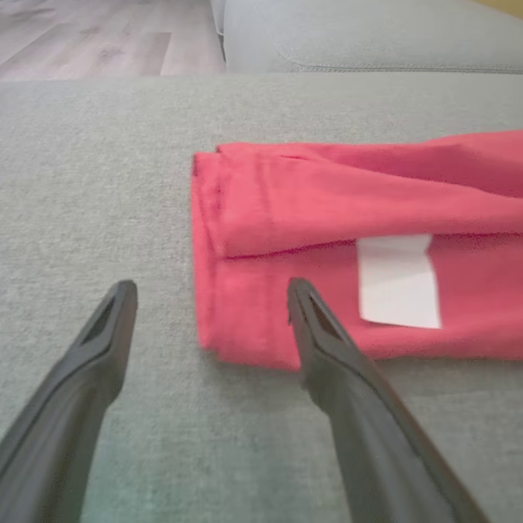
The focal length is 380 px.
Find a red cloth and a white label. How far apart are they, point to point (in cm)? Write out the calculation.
Red cloth: pixel (451, 197), depth ≈ 16.3 cm
White label: pixel (396, 279), depth ≈ 14.7 cm
Offset in the image plane ≈ 4.8 cm
Depth offset = 16.3 - 14.7 = 1.6 cm
Distance = sqrt(offset in the image plane^2 + depth offset^2) = sqrt(4.8^2 + 1.6^2) = 5.1 cm
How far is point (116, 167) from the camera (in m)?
0.21
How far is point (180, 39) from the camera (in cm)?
192.8
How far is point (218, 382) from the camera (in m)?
0.12
